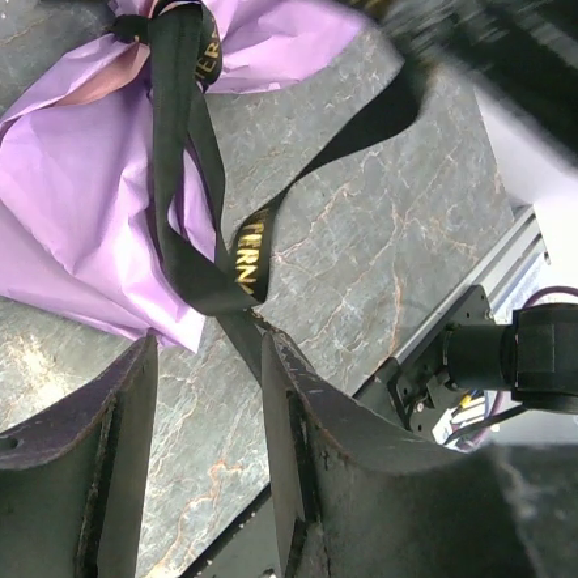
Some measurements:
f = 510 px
Q: The gripper must shift which way to line up with the black ribbon at (181, 165), left or right?
A: left
